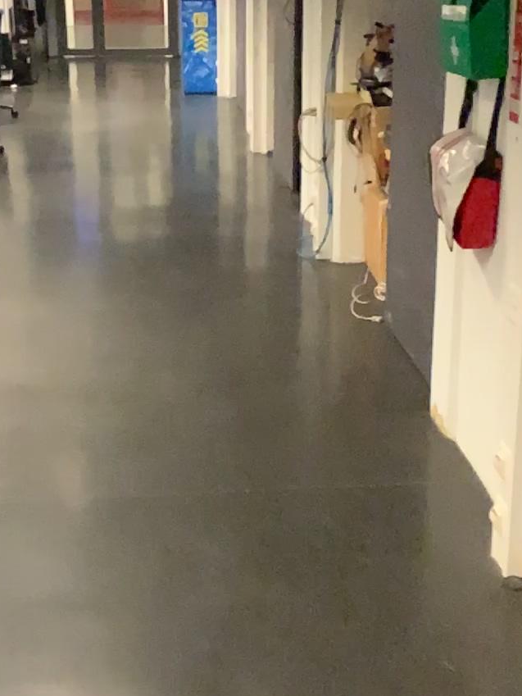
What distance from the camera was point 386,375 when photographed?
4.62 m

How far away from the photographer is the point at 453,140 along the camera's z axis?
364cm

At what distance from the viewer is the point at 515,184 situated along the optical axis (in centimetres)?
306

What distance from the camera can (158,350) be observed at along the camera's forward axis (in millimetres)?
4835

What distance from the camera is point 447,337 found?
3991mm

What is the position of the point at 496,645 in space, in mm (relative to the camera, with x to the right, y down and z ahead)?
(520, 655, 2870)

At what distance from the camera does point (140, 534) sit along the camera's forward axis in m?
3.39

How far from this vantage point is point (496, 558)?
3.25m

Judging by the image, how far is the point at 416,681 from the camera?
2.72 meters

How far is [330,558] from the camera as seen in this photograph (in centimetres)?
326
